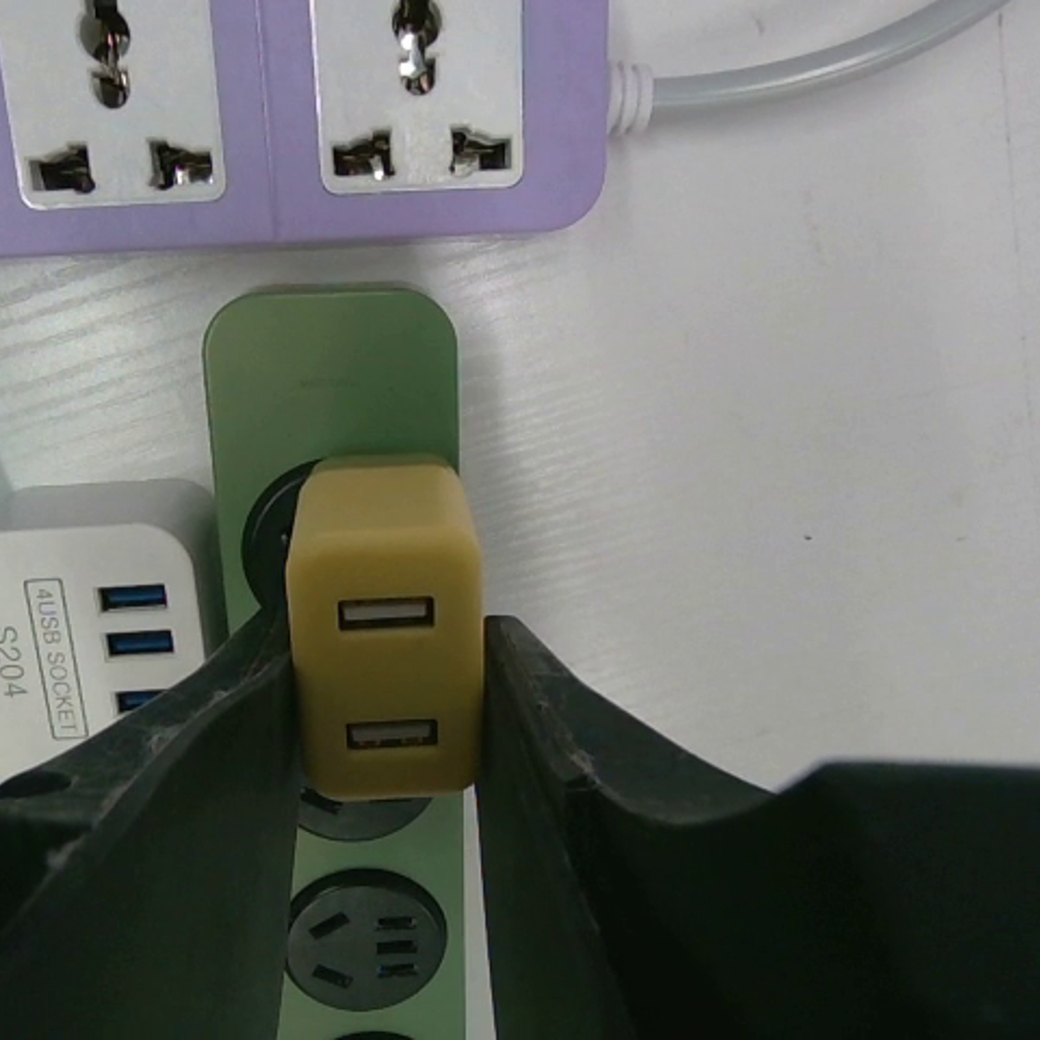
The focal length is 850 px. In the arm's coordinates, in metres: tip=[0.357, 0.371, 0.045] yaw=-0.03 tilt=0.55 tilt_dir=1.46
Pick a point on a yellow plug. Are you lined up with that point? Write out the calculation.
Yellow plug: pixel (384, 573)
Spot straight below the gripper: (385, 539)
Gap right in the picture ≈ -0.002 m
Gap up in the picture ≈ 0.021 m (as if seen from straight overhead; perspective puts the point's pixel below the landing spot)
Picture right, in the arm's axes = (cos(yaw), sin(yaw)) = (cos(-0.03), sin(-0.03)) = (1.000, -0.030)
Picture up, in the arm's axes = (-sin(yaw), cos(yaw)) = (0.030, 1.000)
Move = gap right · picture right + gap up · picture up = -0.002 · (1.000, -0.030) + 0.021 · (0.030, 1.000) = (-0.001, 0.021) m
Target = tip + move = (0.357, 0.371) + (-0.001, 0.021) = (0.356, 0.392) m
Length of the move = √((-0.001)² + 0.021²) = 0.021 m
Lined up (within 0.02 m)? 0.021 ≥ 0.02, so no
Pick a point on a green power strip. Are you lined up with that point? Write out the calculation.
Green power strip: pixel (317, 373)
Spot straight below the gripper: (385, 539)
Gap right in the picture ≈ -0.012 m
Gap up in the picture ≈ 0.041 m
Picture right, in the arm's axes = (cos(yaw), sin(yaw)) = (cos(-0.03), sin(-0.03)) = (1.000, -0.030)
Picture up, in the arm's axes = (-sin(yaw), cos(yaw)) = (0.030, 1.000)
Move = gap right · picture right + gap up · picture up = -0.012 · (1.000, -0.030) + 0.041 · (0.030, 1.000) = (-0.011, 0.041) m
Target = tip + move = (0.357, 0.371) + (-0.011, 0.041) = (0.346, 0.412) m
Length of the move = √((-0.011)² + 0.041²) = 0.042 m
Lined up (within 0.02 m)? 0.042 ≥ 0.02, so no
